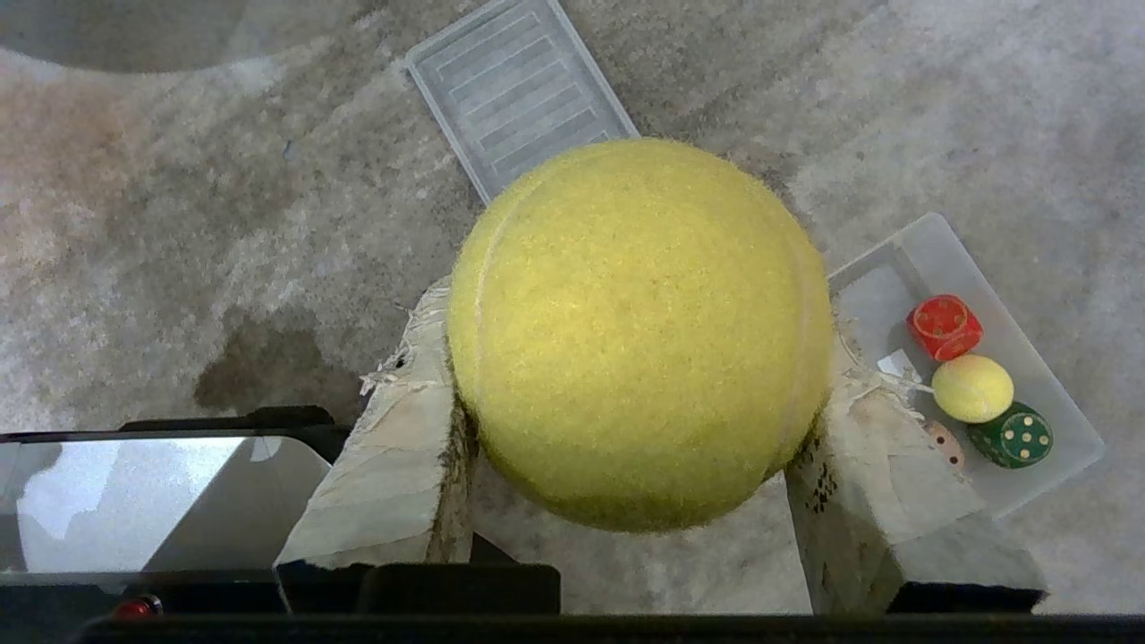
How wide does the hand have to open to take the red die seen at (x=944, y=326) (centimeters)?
approx. 5.5 centimeters

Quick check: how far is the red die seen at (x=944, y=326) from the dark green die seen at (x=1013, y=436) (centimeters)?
approx. 12.0 centimeters

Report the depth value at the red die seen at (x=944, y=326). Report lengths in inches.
approx. 21.6 inches

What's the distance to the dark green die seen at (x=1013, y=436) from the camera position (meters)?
approx. 0.539 meters

